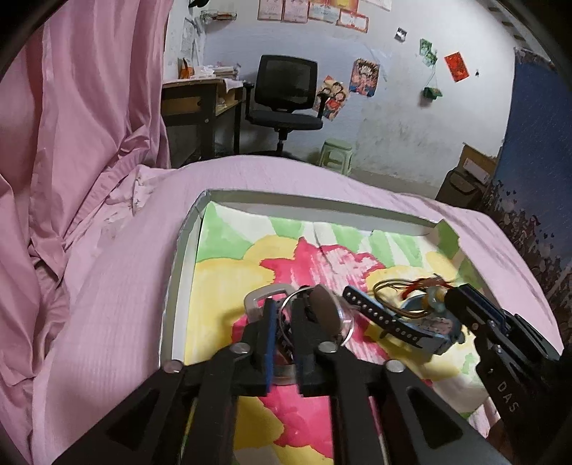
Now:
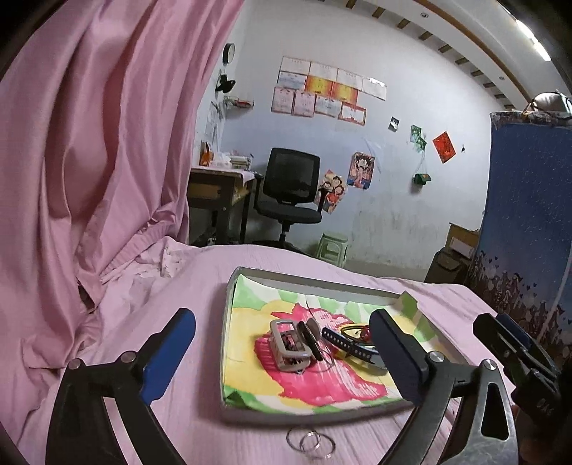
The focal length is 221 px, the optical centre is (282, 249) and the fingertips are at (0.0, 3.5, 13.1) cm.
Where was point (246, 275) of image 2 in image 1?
[219, 201]
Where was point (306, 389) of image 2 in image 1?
[321, 417]
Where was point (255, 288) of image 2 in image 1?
[234, 220]
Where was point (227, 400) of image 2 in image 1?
out of view
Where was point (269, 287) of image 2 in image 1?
[256, 214]
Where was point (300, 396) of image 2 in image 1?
[312, 437]
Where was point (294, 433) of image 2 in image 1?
out of view
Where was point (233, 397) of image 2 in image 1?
out of view
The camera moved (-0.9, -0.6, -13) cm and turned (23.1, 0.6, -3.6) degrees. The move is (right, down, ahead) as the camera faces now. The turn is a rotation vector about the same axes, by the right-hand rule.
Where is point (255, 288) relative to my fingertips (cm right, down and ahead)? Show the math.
Same point in image 1: (234, 220)
Lens distortion: small
With the camera's turn undone = (234, 220) rotated by (-23.1, -0.6, 3.6) degrees = (229, 308)
Shift in x = 229 - 255 = -26 px
Pixels from centre = 229 - 282 = -53 px
Depth = (focal length · move right - pixels from centre · move ahead) / shift = (221 · (-0.9) - (-53) · (-13)) / (-26) = (-198.9 - 689) / (-26) = -887.9 / (-26) = 34.1 cm
Right of the camera ≈ -4.3 cm
Down from the camera ≈ 6.2 cm
Offset = (right, down, depth) - fingertips = (-4.3, 6.2, 34.1) - (0.0, 3.5, 13.1) = (-4.3, 2.7, 21.0) cm
If I closed now, would that point be between the fingertips? no
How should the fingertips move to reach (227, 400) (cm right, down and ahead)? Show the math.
Same point in image 1: out of view, so can't triangulate
Depth ≈ 12.9 cm
Right of the camera ≈ -4.0 cm
Down from the camera ≈ 10.9 cm
Offset = (right, down, depth) - fingertips = (-4.0, 10.9, 12.9) - (0.0, 3.5, 13.1) = (-4.0, 7.4, -0.2) cm
If I closed now, would that point be between the fingertips? no
